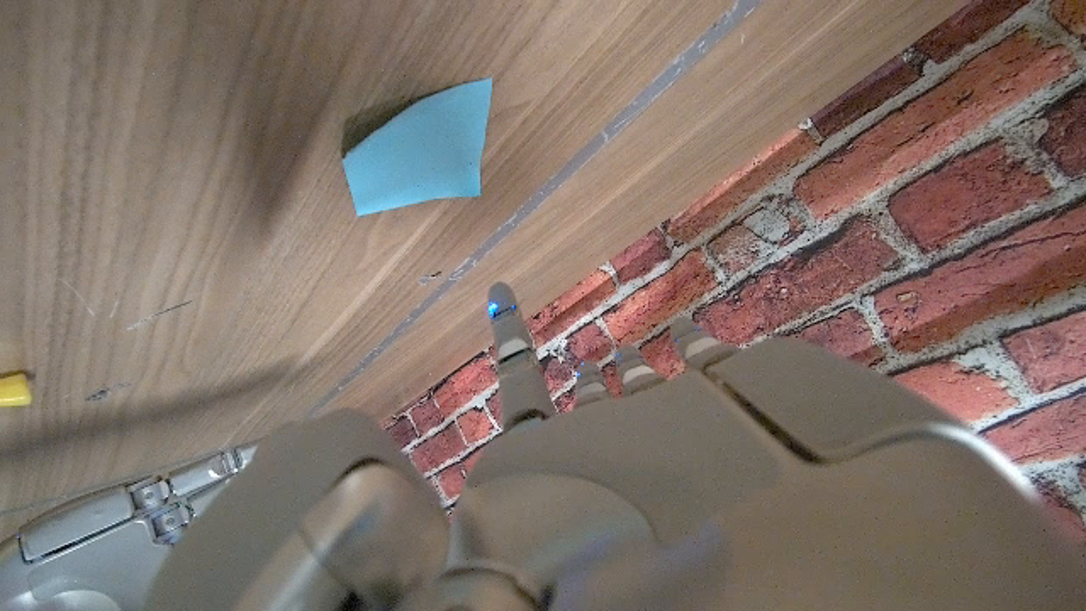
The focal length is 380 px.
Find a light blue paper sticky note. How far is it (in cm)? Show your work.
Position in the image: (413, 163)
Edges: (343, 160), (483, 137)
Apparent size = √((483 - 343)² + (160 - 137)²) = 142 px
Actual size ≈ 7.4 cm
Distance from the camera = focal length × actual size / apparent size = 380 × 7.4 / 142 = 19.8 cm
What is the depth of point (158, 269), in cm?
19.4
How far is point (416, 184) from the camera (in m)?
0.22
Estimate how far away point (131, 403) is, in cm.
29.6
